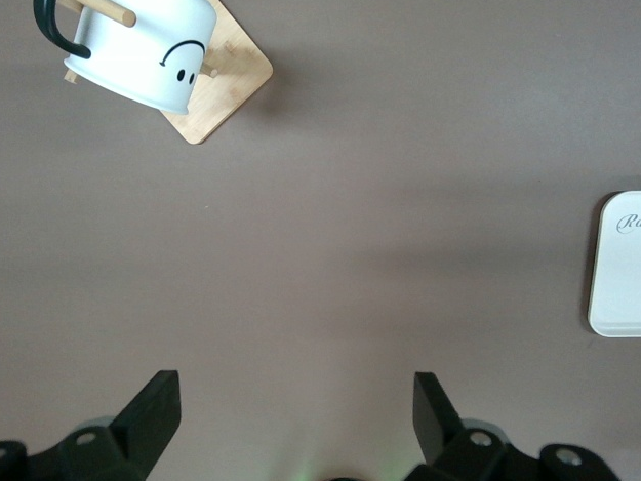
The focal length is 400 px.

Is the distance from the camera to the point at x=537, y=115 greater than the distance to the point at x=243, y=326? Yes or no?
No

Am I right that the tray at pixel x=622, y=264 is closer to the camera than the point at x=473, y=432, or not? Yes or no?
No

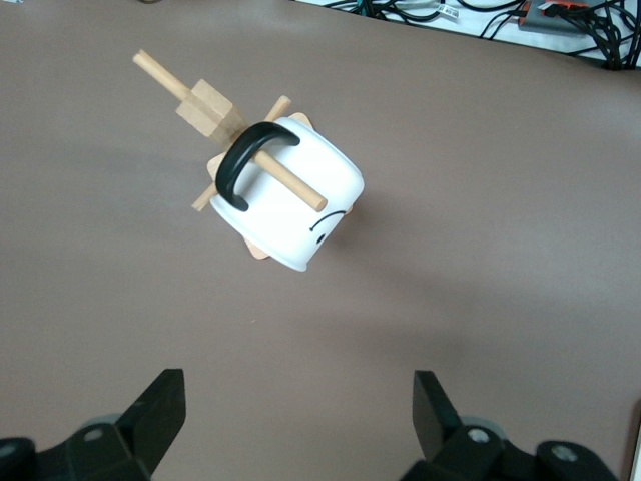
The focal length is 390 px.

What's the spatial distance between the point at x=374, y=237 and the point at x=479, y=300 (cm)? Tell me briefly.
Roughly 17.6 cm.

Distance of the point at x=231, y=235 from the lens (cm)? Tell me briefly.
Estimated at 57.0 cm.

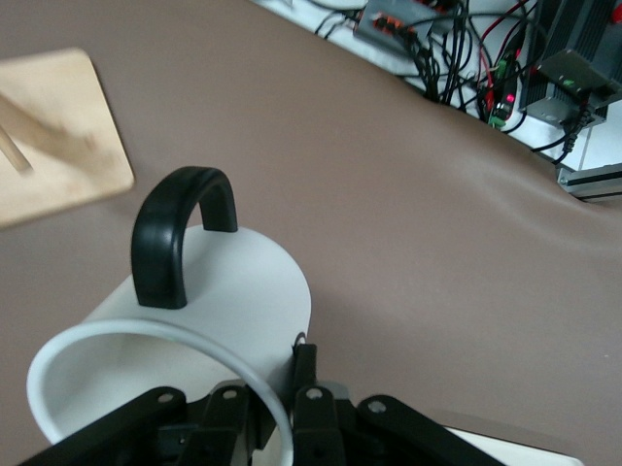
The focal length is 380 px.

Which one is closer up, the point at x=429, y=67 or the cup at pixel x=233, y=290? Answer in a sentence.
The cup at pixel x=233, y=290 is in front.

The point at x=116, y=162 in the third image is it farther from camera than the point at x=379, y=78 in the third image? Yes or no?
No

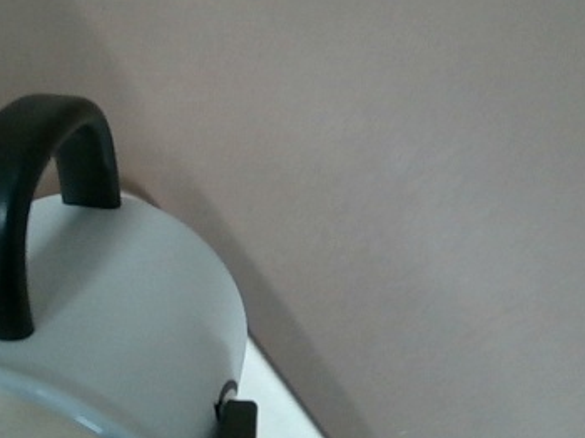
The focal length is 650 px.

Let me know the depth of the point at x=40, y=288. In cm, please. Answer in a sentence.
That's 13.0 cm.

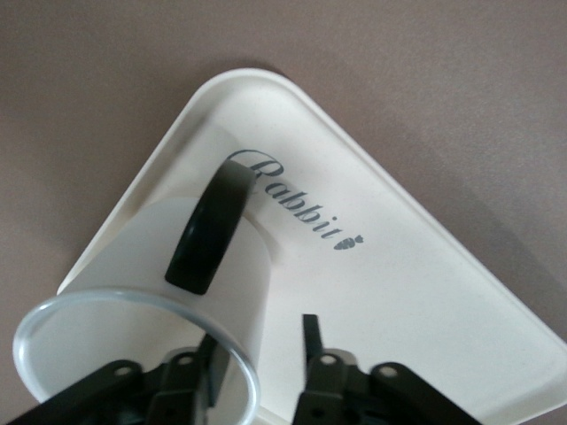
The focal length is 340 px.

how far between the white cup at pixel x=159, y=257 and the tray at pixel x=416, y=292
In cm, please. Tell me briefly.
Somewhere around 15.3 cm.

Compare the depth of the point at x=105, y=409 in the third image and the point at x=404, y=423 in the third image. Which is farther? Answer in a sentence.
The point at x=105, y=409 in the third image is further away.

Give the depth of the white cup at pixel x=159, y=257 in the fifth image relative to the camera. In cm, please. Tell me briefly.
Approximately 12.7 cm.

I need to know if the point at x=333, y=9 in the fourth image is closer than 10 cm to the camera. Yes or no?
No

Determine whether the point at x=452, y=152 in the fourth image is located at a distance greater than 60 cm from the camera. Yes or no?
No

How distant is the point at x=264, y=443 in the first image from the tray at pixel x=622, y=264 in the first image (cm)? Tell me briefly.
approx 63.4 cm

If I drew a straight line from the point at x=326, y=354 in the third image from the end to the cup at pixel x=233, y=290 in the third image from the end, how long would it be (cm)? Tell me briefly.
Best guess: 38.6 cm.

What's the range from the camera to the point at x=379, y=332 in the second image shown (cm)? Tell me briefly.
Around 56.4 cm.

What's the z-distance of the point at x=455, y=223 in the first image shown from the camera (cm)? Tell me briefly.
Looks like 58.2 cm.

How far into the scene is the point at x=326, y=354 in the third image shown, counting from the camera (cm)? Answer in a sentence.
The depth is 49.4 cm.

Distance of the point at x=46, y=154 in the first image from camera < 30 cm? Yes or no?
No

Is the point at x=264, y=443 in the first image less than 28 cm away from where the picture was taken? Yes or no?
No

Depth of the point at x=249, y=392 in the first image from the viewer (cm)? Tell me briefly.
Maybe 66.4 cm.

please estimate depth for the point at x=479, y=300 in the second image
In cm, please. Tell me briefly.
Estimated at 56.0 cm.

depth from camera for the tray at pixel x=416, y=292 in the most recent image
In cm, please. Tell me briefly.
20.8 cm.

